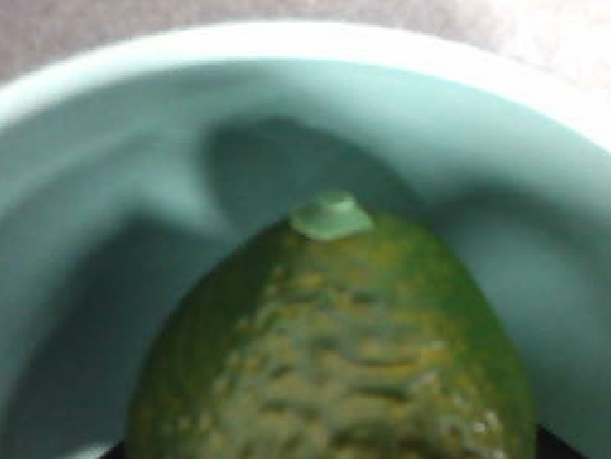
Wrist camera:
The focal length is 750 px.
Question: Work out how far the spot at (368, 400) is from the camera's viewpoint.
Answer: 7.4 centimetres.

Question: Depth to the spot at (136, 428), please.
Answer: 8.4 centimetres.

Question: What's the camera's distance to the spot at (555, 148)?
Answer: 9.2 centimetres.

Question: Estimate how far from the lens the spot at (283, 219) is.
Answer: 9.0 centimetres.

